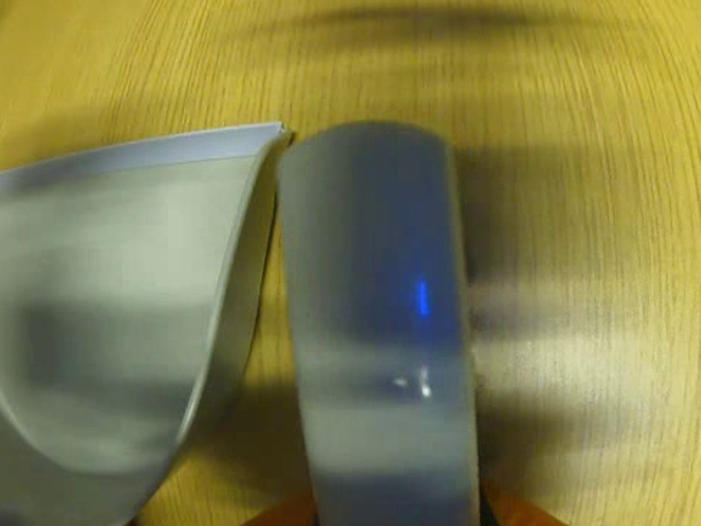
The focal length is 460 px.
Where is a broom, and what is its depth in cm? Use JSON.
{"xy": [384, 362], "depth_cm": 9.3}
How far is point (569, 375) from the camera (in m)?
0.136
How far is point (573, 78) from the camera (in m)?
0.130
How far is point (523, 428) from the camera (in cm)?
13.8
